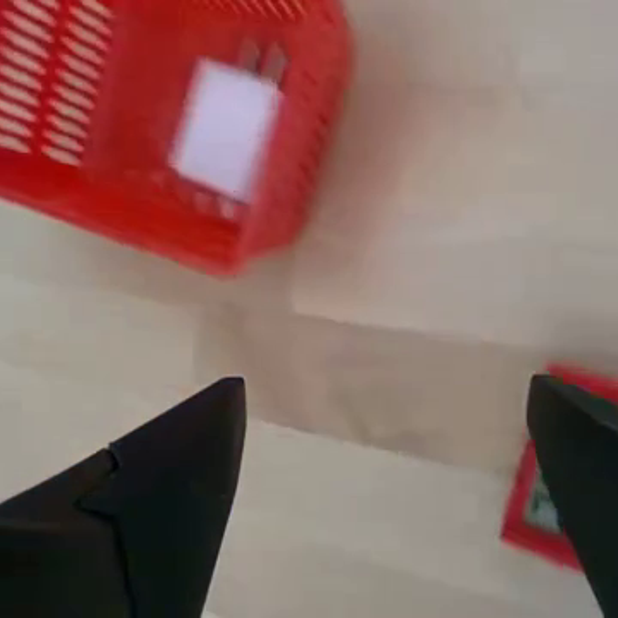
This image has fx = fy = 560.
Swinging the camera left or right would put the red basket at x=86, y=62 farther from the centre of view. Which is it?
right
Were the red basket at x=86, y=62 exchanged with an item placed at the very middle of the picture, in which direction, left or right, would the item be carried?
left
